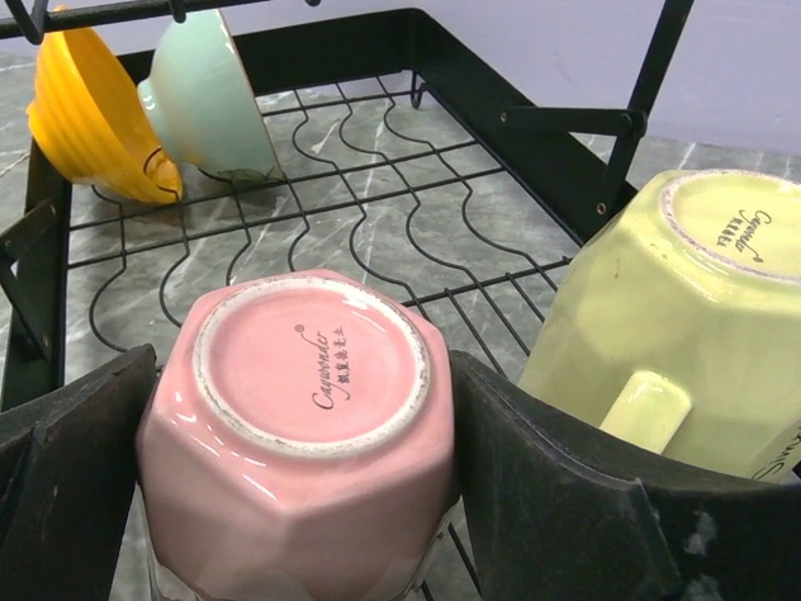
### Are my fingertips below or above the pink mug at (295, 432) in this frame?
Above.

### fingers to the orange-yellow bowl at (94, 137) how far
8.1 in.

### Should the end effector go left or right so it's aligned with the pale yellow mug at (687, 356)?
Right.

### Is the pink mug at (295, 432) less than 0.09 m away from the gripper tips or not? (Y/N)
Y.

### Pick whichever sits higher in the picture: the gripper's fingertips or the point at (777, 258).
The point at (777, 258).

